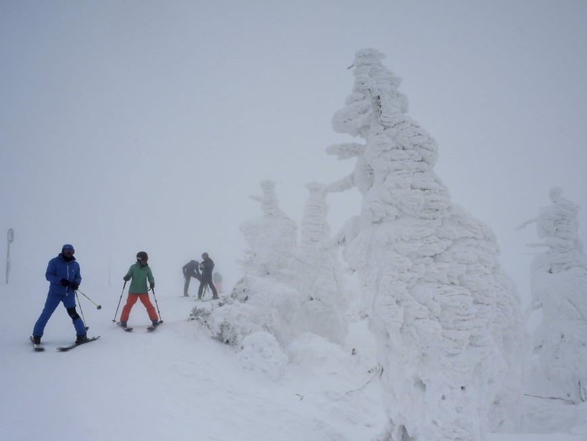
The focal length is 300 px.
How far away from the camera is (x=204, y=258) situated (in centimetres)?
1427

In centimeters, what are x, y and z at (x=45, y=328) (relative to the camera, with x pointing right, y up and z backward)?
(-665, -289, -856)

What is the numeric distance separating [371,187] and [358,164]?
2.26ft

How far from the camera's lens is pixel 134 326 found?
8951 mm

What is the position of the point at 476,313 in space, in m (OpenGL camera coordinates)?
(3.32, -1.67, -5.19)

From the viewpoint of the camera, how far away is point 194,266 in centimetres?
1629

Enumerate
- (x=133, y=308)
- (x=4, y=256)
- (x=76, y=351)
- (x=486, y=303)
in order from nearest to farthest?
1. (x=486, y=303)
2. (x=76, y=351)
3. (x=133, y=308)
4. (x=4, y=256)

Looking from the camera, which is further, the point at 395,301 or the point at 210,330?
the point at 210,330

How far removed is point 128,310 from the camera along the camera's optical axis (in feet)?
27.8

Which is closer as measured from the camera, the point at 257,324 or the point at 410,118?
the point at 410,118

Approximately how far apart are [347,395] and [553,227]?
27.8 feet

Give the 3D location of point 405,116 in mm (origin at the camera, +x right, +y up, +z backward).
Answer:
(2430, 2235, -6273)

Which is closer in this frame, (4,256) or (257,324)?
(257,324)

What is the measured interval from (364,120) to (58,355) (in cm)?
796

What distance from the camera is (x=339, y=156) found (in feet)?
23.7

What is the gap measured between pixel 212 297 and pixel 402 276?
11.8 m

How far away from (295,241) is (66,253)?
8958 millimetres

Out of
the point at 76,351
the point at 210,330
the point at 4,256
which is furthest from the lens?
the point at 4,256

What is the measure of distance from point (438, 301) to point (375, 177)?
2.79m

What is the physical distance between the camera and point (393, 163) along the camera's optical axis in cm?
597

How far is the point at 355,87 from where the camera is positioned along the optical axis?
21.4 feet

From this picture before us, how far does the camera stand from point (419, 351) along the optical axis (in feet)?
16.9

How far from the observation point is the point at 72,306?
7.07 meters
